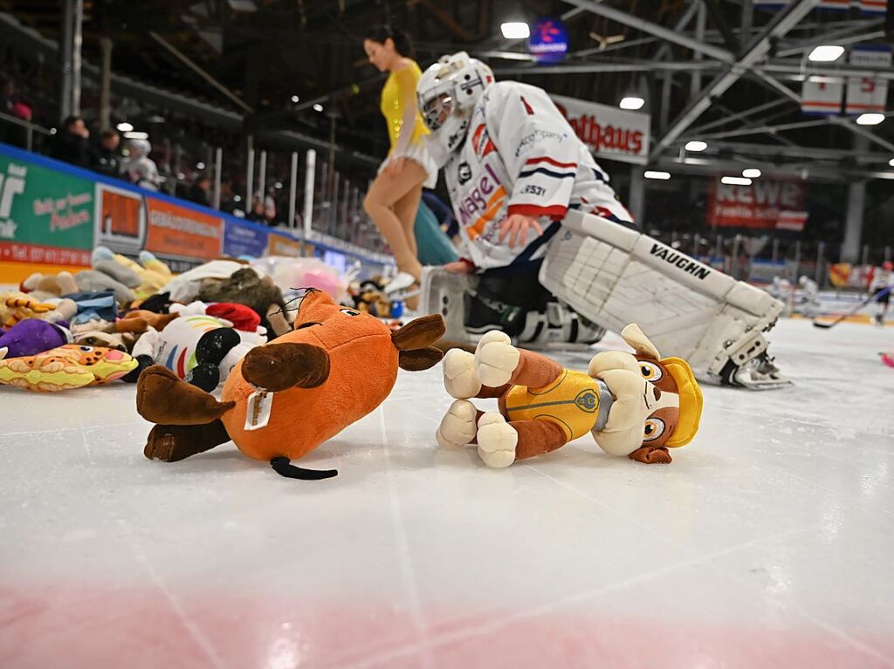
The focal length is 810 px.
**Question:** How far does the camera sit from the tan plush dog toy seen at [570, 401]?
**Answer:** It's 952 millimeters away.

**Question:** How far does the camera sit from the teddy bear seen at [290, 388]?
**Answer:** It's 829 millimeters away.

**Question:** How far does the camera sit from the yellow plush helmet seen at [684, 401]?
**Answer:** It's 997 millimeters away.

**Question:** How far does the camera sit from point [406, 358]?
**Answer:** It's 982 millimeters away.

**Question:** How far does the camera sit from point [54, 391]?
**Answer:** It's 1216 millimeters away.

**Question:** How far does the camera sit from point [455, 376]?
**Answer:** It's 943 millimeters away.

